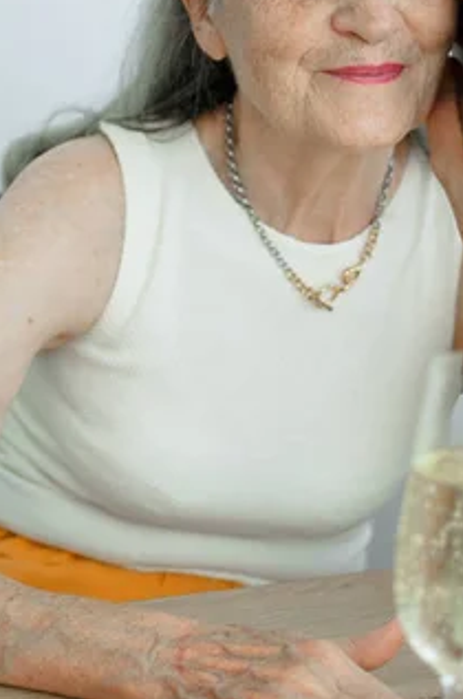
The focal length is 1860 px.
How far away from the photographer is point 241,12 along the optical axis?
1815 millimetres

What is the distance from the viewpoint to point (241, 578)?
6.16 ft

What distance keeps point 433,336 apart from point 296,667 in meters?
0.76

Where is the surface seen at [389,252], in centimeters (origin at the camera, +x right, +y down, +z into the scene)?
(16, -10, 194)

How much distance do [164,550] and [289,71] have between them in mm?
494

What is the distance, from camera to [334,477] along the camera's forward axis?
74.0 inches

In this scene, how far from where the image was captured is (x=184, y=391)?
6.14 ft

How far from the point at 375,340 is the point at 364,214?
14cm

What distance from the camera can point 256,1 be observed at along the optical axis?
1.79 metres

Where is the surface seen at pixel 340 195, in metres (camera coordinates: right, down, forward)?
(0.11, -0.16, 1.91)

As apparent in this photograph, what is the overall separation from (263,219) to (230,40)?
0.19 m

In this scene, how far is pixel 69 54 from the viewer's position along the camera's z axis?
9.45 ft

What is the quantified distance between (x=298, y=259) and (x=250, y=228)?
0.06 meters

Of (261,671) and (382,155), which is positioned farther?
(382,155)

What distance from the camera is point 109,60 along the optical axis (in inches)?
115

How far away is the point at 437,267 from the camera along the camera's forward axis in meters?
1.94

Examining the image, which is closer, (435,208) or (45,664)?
(45,664)

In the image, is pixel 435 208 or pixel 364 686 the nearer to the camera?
pixel 364 686

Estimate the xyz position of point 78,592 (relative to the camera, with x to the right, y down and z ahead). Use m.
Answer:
(-0.15, 0.24, 1.87)

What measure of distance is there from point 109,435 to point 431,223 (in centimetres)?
41

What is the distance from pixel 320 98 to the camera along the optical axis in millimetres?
1762
